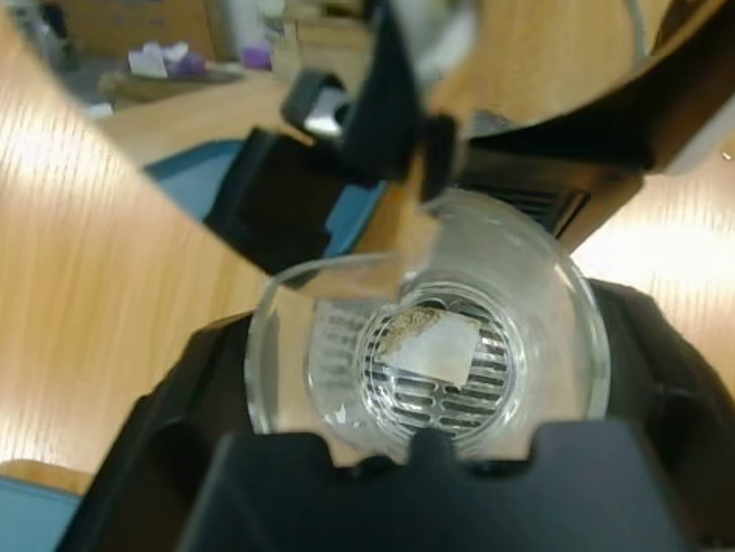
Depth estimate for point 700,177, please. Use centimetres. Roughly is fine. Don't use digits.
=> nineteen centimetres
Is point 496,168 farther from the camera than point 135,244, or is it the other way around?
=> point 135,244
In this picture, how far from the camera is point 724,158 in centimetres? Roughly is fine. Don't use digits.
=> eighteen centimetres
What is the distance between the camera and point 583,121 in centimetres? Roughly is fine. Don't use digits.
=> seven centimetres
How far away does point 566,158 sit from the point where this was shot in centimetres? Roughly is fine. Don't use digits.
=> seven centimetres
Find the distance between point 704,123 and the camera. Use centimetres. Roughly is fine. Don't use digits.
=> six centimetres
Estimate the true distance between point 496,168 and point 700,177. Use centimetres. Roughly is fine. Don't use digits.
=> sixteen centimetres
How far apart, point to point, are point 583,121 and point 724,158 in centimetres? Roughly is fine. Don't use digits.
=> seventeen centimetres
